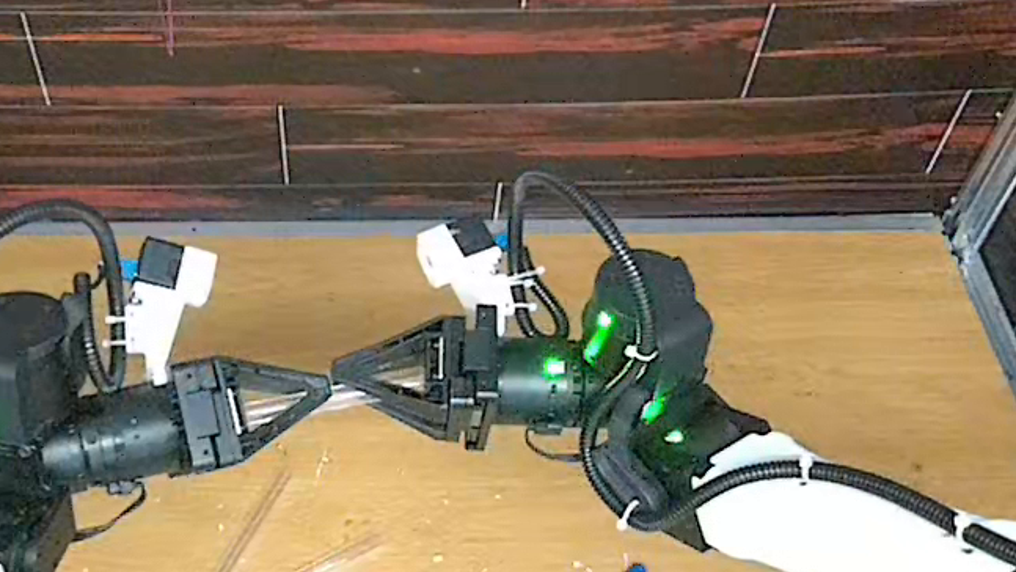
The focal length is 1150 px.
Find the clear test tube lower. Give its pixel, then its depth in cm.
(363, 553), 97.8 cm
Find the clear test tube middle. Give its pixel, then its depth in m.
(274, 495), 1.010 m
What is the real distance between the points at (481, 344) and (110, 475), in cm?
23.3
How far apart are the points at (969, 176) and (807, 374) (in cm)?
30.6
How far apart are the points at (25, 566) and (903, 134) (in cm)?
95.9
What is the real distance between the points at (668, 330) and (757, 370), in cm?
51.6
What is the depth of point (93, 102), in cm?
111.8
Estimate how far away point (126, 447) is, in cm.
66.8
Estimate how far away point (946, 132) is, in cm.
116.5
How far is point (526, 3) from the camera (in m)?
1.026
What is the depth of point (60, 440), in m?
0.659
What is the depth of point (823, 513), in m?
0.579
